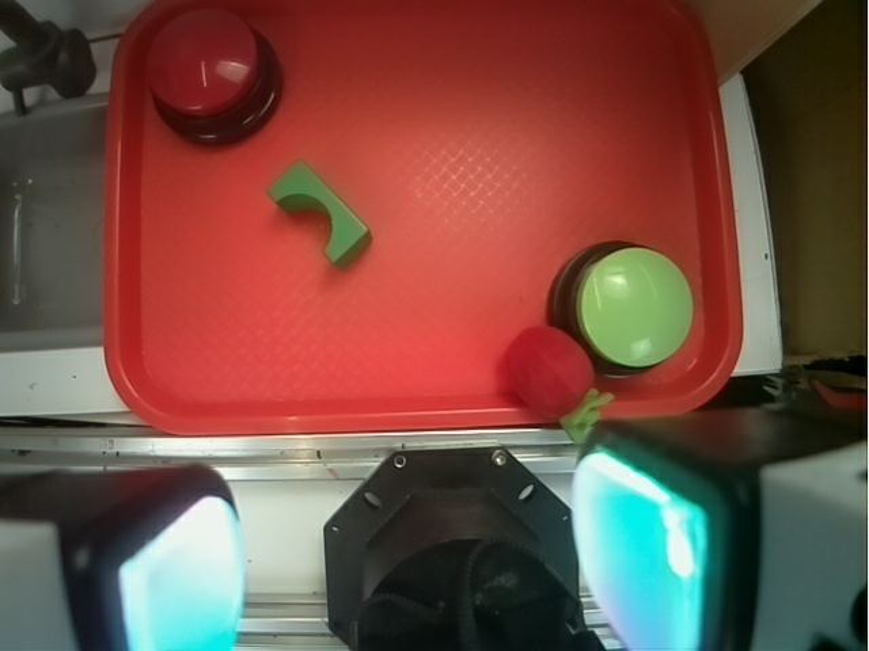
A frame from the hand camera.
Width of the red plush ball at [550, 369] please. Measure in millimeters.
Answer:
My estimate is 51mm.
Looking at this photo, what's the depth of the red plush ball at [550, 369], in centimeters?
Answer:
Looks like 24.8cm.
